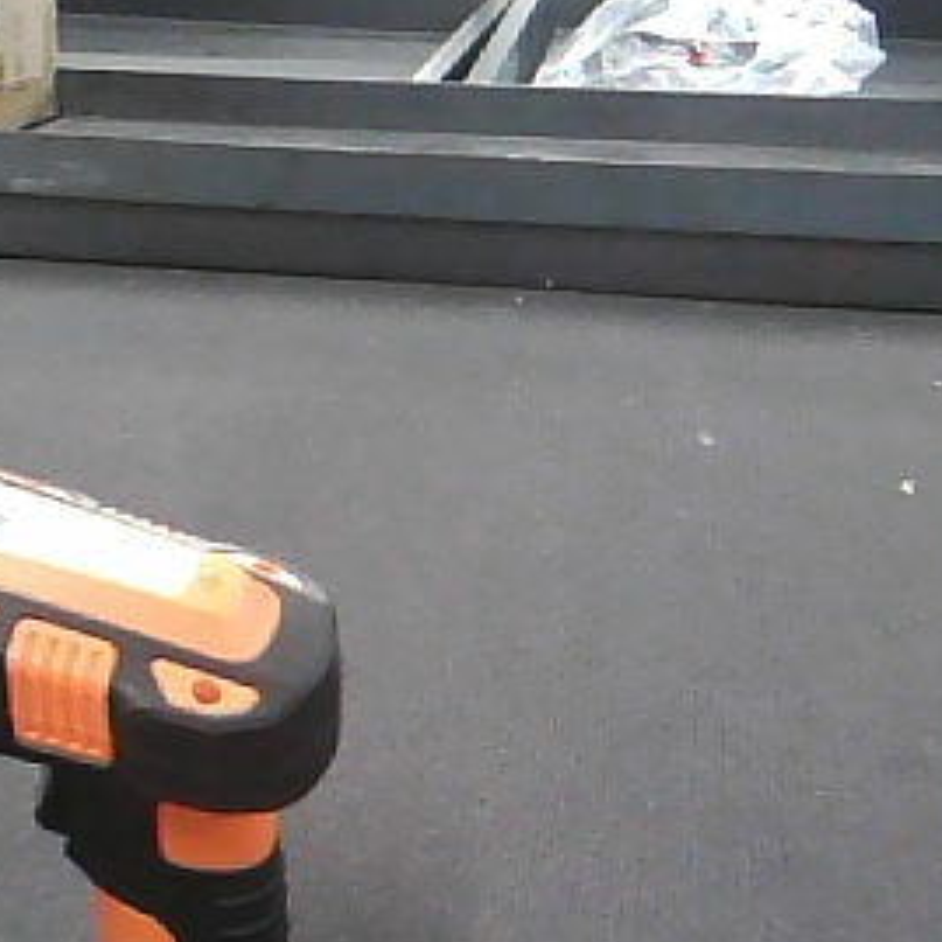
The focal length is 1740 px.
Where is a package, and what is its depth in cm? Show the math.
Position in the image: (691, 22)
Edges: (581, 21), (872, 32)
Size in pixels = √((872 - 581)² + (32 - 21)²) = 291 px
True size ≈ 26.0 cm
Depth = focal length · true size / size in pixels = 1740 · 26.0 / 291 = 155.5 cm
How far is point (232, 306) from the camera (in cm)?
94.2
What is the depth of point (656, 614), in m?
0.667
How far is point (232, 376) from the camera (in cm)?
86.4
